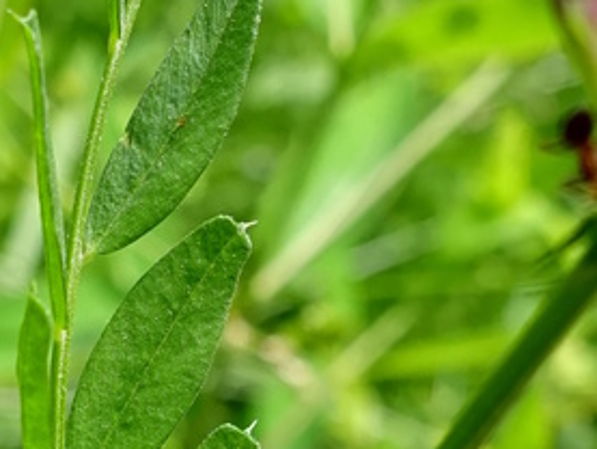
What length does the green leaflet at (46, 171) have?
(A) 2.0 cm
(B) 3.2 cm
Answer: (A) 2.0 cm
